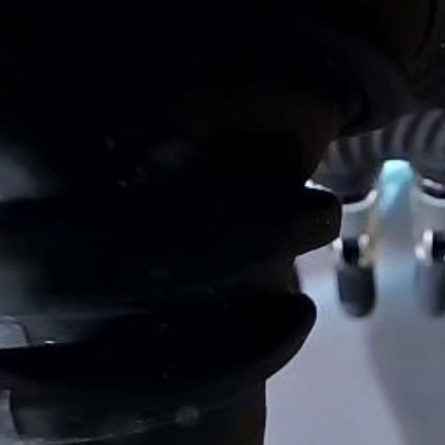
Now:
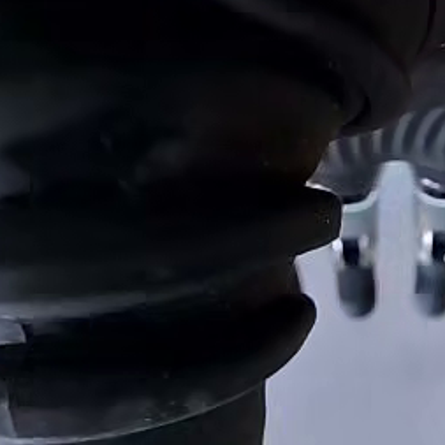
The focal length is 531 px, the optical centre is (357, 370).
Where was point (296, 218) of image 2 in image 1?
on the gripper
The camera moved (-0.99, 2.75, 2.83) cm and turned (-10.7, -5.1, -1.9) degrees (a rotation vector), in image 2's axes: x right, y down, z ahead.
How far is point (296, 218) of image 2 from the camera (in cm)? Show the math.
Same point in image 1: it moves with the camera, so can't triangulate
Depth ≈ 6.4 cm
